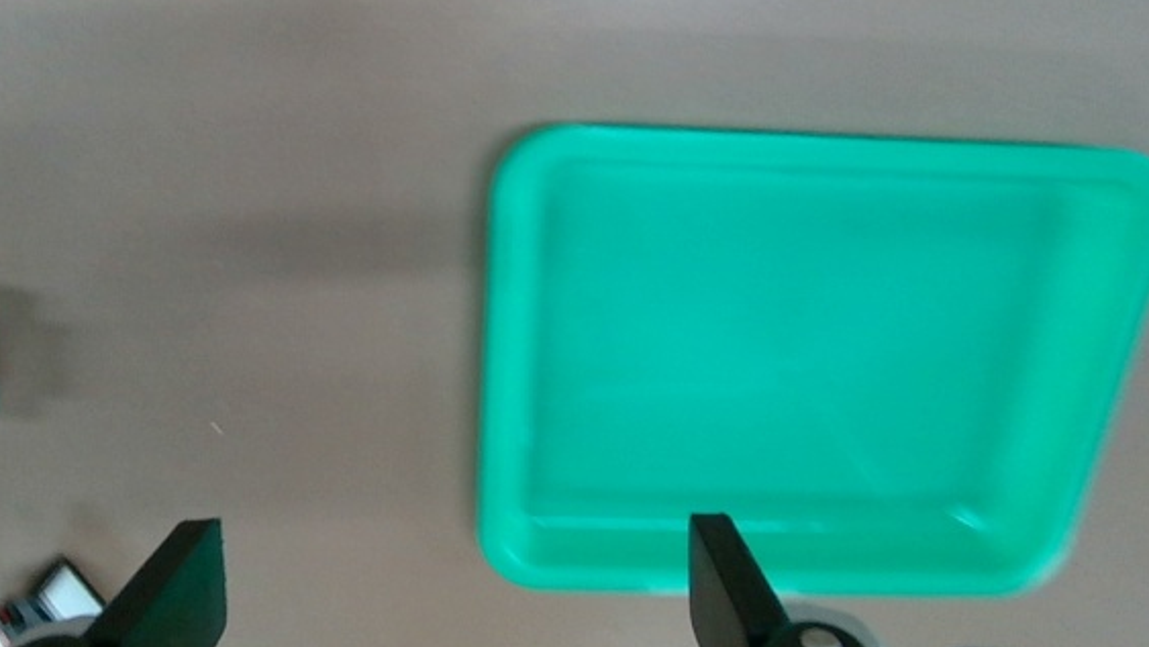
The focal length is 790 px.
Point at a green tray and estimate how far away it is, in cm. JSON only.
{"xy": [856, 345], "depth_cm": 42.9}
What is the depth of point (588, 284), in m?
0.413
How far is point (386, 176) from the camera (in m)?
0.393
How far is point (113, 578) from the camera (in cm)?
46.9
